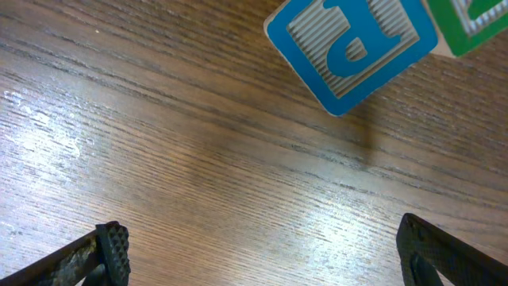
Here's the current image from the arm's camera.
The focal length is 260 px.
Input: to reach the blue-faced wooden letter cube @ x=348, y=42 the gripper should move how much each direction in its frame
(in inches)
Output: 0.9 inches to the right, 2.6 inches up, 0.3 inches back
